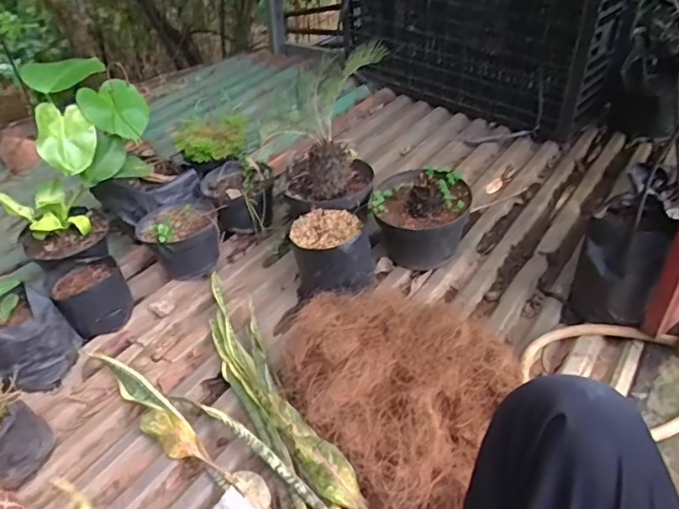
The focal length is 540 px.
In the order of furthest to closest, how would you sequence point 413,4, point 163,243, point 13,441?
point 413,4
point 163,243
point 13,441

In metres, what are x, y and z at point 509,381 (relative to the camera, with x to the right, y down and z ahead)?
(0.280, 0.210, 0.864)

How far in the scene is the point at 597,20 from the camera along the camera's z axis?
1.331 metres

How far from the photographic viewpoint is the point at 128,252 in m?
1.334

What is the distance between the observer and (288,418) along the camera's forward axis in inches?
33.48

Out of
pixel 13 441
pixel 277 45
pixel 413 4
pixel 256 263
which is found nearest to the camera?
pixel 13 441

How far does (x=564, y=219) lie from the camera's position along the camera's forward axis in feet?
4.226

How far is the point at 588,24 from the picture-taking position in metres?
1.337

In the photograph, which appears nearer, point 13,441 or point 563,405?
point 563,405

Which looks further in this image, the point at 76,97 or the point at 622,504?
the point at 76,97

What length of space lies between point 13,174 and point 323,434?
4.297 ft

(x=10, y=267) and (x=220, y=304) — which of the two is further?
(x=10, y=267)

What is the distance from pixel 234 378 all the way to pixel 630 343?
73.2cm

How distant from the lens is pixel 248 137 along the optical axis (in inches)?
54.70

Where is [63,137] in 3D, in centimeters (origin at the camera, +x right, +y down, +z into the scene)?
(-54.5, -23.2, 110.3)

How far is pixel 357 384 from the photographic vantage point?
2.709ft

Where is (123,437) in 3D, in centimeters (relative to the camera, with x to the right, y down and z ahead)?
(-37.7, 32.1, 97.1)

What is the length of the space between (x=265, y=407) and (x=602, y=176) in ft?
3.453

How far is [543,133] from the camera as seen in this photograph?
5.145ft

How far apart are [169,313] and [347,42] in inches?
52.36

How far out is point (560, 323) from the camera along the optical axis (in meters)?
1.042

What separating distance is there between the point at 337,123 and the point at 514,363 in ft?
3.691

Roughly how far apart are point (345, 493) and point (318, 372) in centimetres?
18.2
